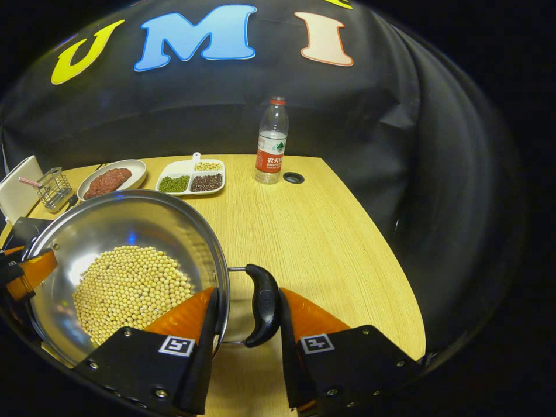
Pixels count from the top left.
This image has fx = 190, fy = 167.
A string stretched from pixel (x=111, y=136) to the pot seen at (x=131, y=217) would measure 48 centimetres.
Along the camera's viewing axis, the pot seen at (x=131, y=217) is 19 centimetres out.
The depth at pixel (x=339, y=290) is 24 centimetres.
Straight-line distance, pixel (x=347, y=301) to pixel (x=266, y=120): 39 centimetres.
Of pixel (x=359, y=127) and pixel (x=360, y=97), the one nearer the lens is pixel (x=360, y=97).
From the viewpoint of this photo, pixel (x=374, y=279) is 26 centimetres away.
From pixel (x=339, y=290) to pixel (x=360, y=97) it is 59 centimetres.
